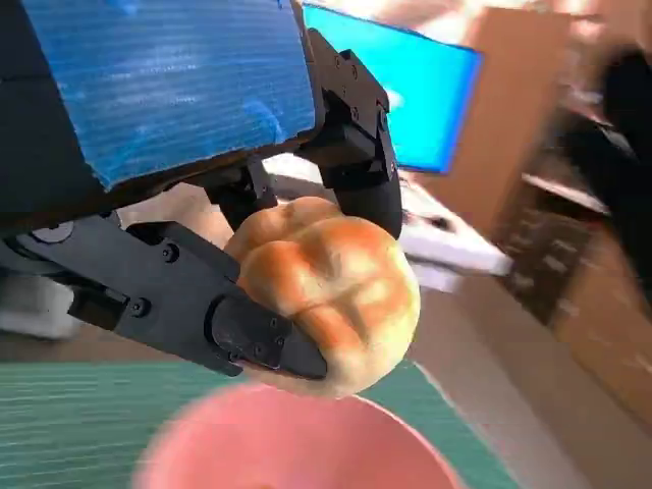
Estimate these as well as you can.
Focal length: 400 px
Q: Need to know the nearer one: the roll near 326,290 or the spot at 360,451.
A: the roll near 326,290
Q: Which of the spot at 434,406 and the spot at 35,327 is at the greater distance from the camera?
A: the spot at 434,406
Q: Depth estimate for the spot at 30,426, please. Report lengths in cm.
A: around 32.1 centimeters
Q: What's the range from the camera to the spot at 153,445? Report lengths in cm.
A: around 33.7 centimeters
